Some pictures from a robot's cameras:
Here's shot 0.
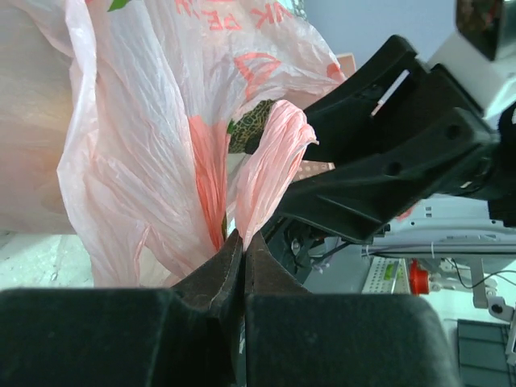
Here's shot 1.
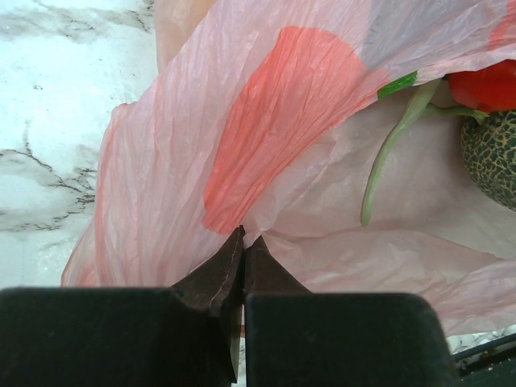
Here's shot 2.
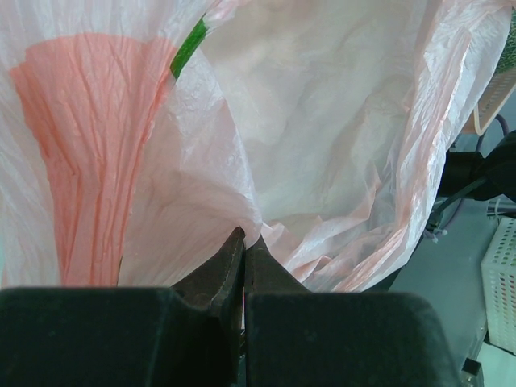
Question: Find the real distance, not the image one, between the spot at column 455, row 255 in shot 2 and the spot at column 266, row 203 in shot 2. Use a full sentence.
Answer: The direct distance between the spot at column 455, row 255 in shot 2 and the spot at column 266, row 203 in shot 2 works out to 45.5 centimeters.

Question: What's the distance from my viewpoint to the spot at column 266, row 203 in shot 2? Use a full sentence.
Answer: From the lens, the spot at column 266, row 203 in shot 2 is about 27.3 centimeters away.

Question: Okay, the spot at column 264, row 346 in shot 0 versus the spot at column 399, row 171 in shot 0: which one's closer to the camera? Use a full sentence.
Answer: Between the spot at column 399, row 171 in shot 0 and the spot at column 264, row 346 in shot 0, the nearer to the camera turns out to be the spot at column 264, row 346 in shot 0.

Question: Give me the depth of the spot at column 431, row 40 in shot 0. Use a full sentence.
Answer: From the lens, the spot at column 431, row 40 in shot 0 is about 64.8 centimeters away.

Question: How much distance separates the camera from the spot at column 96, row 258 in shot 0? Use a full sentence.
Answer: The picture puts the spot at column 96, row 258 in shot 0 at a depth of 15.1 centimeters.

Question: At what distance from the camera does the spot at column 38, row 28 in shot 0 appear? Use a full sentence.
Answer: Measured from the camera, the spot at column 38, row 28 in shot 0 is 23.4 centimeters away.

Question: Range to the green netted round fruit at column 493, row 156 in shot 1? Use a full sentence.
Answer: In camera coordinates, the green netted round fruit at column 493, row 156 in shot 1 has a depth of 20.2 centimeters.

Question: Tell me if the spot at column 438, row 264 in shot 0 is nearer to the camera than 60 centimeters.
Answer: no

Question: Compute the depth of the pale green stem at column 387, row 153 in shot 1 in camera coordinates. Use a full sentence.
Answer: Along the camera's viewing axis, the pale green stem at column 387, row 153 in shot 1 is 22.1 centimeters out.

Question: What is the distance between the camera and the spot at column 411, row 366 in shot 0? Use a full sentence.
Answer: The picture puts the spot at column 411, row 366 in shot 0 at a depth of 2.8 centimeters.

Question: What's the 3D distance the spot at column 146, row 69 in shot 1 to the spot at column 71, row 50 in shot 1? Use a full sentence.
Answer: The distance of the spot at column 146, row 69 in shot 1 from the spot at column 71, row 50 in shot 1 is about 3.6 centimeters.

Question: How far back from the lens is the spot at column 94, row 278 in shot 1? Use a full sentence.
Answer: By my estimate, the spot at column 94, row 278 in shot 1 is 16.9 centimeters from the camera.

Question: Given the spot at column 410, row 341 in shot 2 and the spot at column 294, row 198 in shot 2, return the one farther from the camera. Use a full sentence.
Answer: Out of the spot at column 410, row 341 in shot 2 and the spot at column 294, row 198 in shot 2, the one further from the camera is the spot at column 294, row 198 in shot 2.

